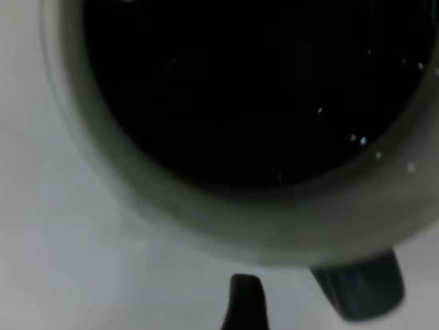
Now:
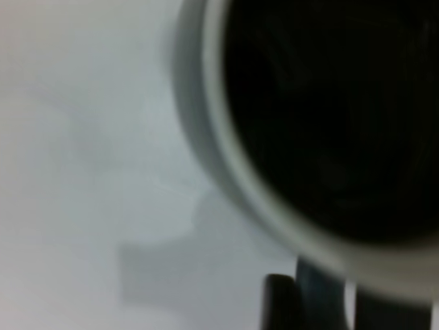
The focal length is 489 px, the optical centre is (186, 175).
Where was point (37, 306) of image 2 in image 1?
out of view
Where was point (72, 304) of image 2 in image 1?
out of view
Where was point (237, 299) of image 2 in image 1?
out of view
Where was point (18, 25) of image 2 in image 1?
out of view
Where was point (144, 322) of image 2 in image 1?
out of view
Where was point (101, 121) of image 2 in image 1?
out of view
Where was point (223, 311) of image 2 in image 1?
out of view
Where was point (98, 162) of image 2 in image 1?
out of view
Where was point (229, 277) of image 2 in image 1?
out of view
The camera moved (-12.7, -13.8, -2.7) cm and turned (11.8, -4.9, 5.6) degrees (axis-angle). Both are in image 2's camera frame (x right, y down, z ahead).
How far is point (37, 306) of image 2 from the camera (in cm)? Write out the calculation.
Same point in image 1: out of view, so can't triangulate
Depth ~ 20.3 cm
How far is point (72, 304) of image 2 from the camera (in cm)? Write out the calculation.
Same point in image 1: out of view, so can't triangulate
Depth ~ 20.3 cm
